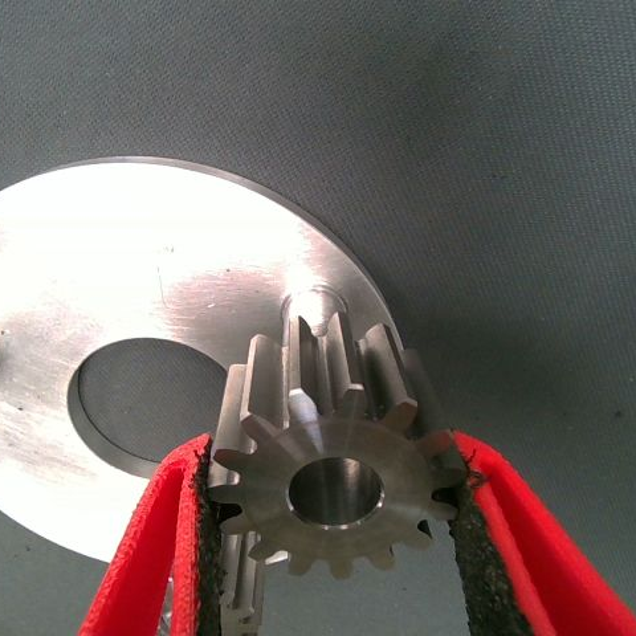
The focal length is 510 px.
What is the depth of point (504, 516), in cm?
7.3
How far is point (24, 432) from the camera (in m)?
0.143
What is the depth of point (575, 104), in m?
0.106
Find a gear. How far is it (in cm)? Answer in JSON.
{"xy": [334, 485], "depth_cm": 8.7}
